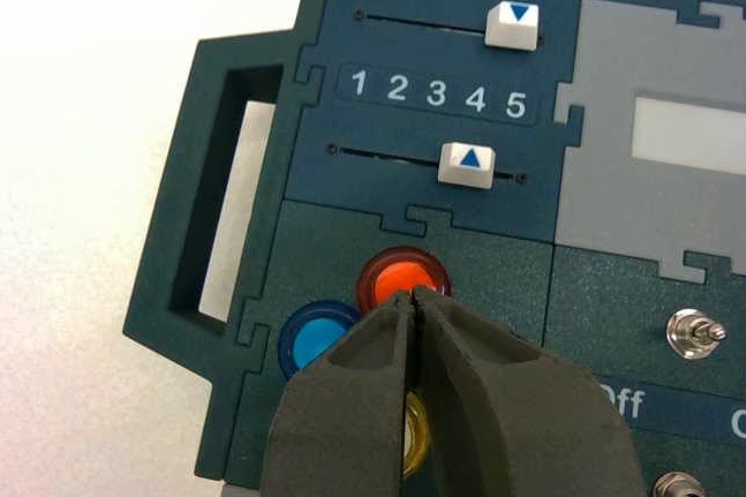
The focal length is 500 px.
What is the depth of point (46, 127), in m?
0.29
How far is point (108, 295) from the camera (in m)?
0.27
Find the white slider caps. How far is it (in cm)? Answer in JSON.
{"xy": [466, 166], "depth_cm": 17.0}
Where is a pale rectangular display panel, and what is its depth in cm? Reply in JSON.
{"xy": [700, 137], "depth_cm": 18.5}
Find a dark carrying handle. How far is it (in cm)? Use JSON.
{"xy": [185, 190], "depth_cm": 18.8}
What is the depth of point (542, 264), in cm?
17.8
